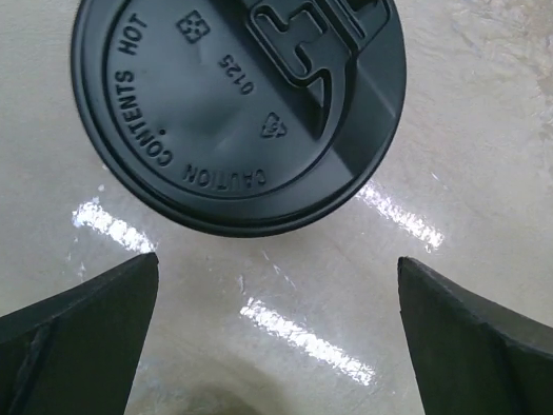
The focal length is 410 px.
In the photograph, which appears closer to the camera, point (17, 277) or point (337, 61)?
point (337, 61)

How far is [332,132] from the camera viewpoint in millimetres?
105

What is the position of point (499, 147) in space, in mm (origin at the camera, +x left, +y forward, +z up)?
(-132, 233, 35)

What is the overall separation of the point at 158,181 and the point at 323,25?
5.7 cm

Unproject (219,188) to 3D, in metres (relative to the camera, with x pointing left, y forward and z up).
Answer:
(0.014, 0.104, 0.005)

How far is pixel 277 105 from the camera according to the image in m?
0.10

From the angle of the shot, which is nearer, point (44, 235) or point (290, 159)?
point (290, 159)

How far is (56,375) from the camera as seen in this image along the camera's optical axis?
0.09 m

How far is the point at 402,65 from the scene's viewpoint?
0.10 meters

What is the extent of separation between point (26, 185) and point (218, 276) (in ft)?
0.35

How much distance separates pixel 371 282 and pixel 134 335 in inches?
5.62

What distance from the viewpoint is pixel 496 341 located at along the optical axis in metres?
0.08

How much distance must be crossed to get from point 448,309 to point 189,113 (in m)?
0.08

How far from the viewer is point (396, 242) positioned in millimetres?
233

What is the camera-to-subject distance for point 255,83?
4.04 inches

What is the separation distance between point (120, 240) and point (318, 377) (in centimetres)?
13.4

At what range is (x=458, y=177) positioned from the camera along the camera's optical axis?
9.16 inches

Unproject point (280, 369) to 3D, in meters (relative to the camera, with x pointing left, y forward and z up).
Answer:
(-0.003, 0.233, -0.091)

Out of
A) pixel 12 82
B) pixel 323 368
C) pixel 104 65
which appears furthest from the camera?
pixel 323 368

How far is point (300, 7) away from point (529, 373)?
92mm

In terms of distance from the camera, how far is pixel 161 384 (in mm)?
227

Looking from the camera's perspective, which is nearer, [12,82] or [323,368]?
[12,82]

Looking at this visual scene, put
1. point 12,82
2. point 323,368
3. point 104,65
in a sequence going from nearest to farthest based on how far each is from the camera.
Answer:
1. point 104,65
2. point 12,82
3. point 323,368
